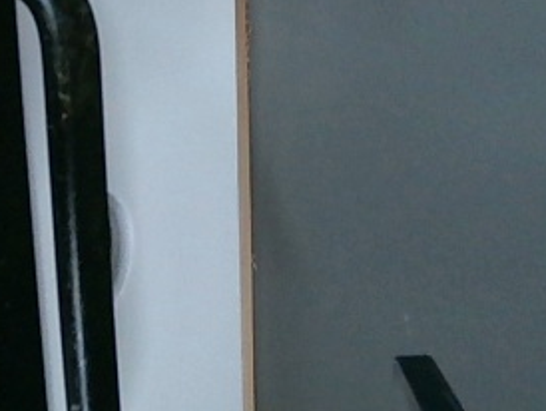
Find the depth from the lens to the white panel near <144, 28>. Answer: 9 inches
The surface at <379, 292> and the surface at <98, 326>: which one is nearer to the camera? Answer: the surface at <98, 326>
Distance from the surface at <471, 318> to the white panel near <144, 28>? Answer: 7 inches
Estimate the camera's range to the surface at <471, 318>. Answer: 12 inches
